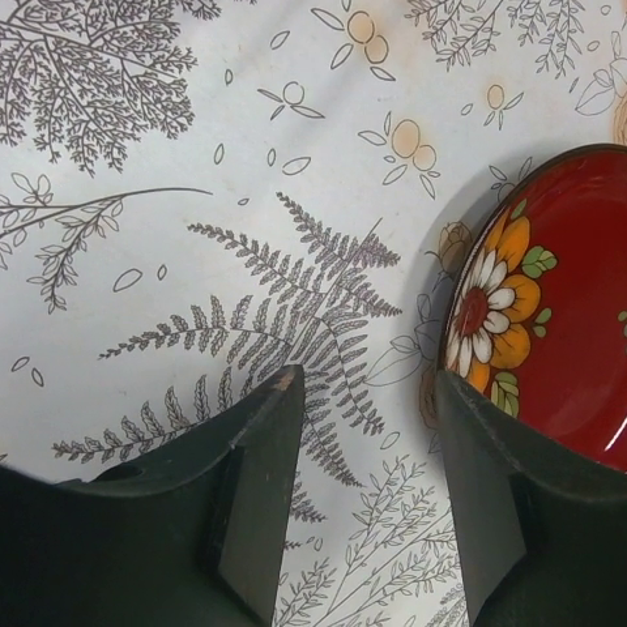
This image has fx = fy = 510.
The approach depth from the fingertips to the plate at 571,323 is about 6.0 cm.
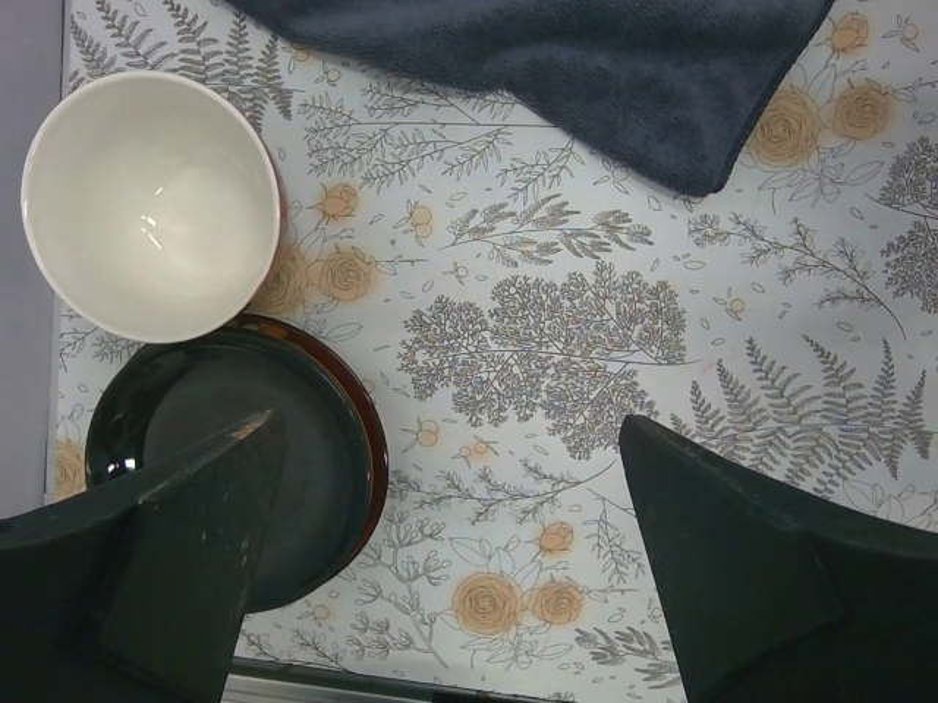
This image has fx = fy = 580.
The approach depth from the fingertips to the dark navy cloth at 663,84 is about 20.4 cm.
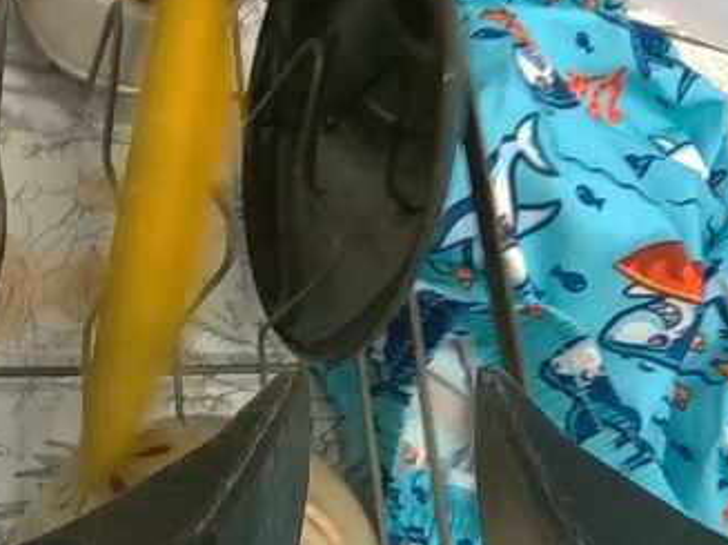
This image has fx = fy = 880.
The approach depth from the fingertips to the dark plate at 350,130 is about 12.0 cm.
